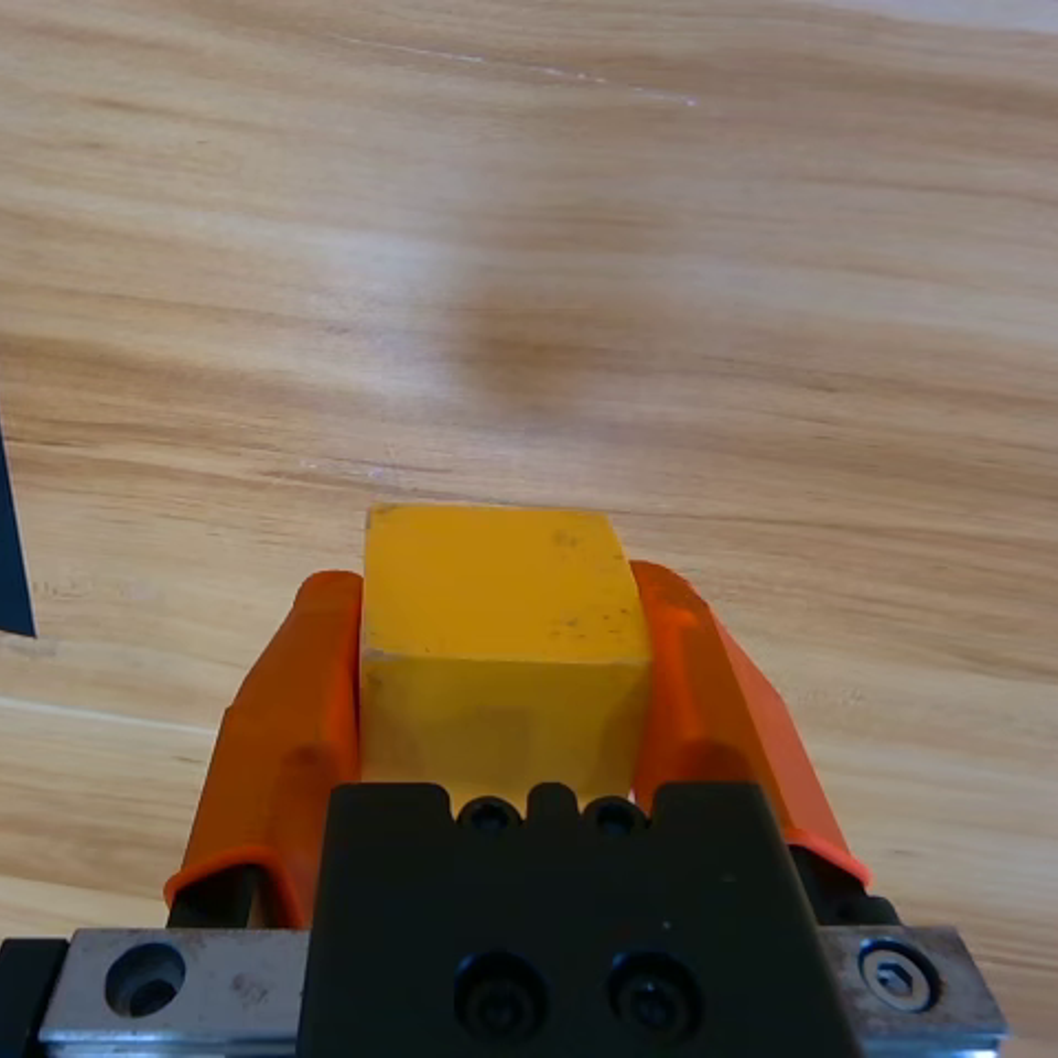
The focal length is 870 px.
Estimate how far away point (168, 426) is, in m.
0.229
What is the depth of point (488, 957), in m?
0.070
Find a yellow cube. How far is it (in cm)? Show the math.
Pixel: (505, 644)
Opposite edges: (362, 656), (649, 656)
Span in pixels = 649 - 362 = 287 px
True span ≈ 4.2 cm
Depth = focal length × true span / span in pixels = 870 × 4.2 / 287 = 12.7 cm
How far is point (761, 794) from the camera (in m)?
0.086
